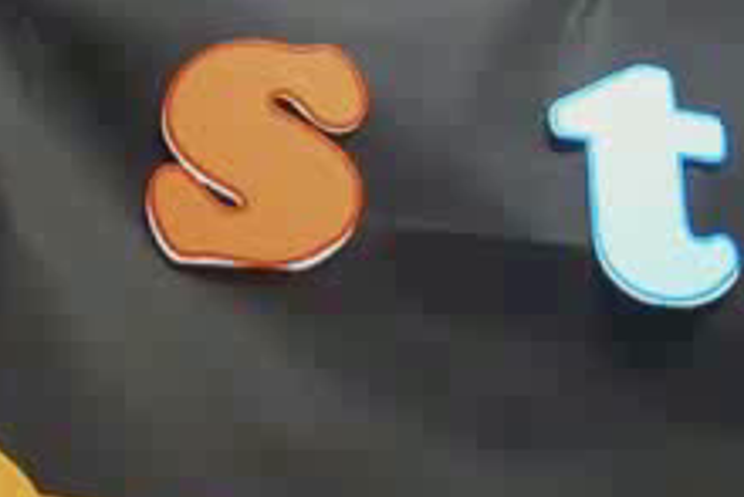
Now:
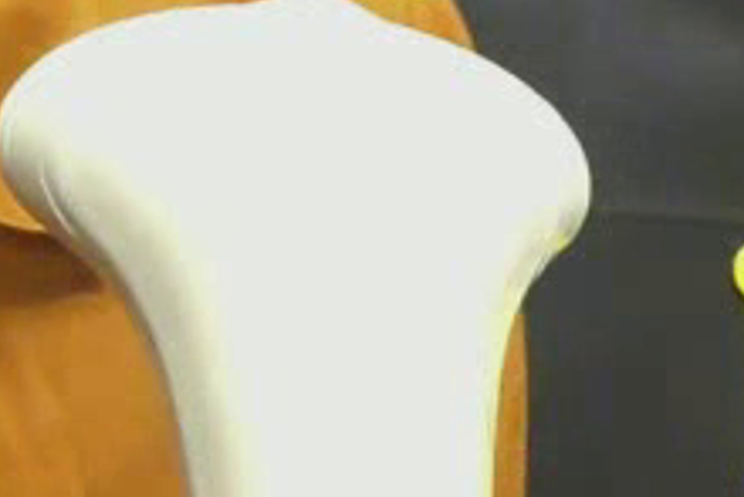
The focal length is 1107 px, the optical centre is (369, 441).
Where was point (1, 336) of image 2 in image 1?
out of view
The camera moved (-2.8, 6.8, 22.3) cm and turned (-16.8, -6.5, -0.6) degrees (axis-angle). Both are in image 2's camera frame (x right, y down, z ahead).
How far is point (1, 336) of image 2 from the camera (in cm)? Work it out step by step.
Same point in image 1: out of view, so can't triangulate
Estimated depth ~ 30.2 cm
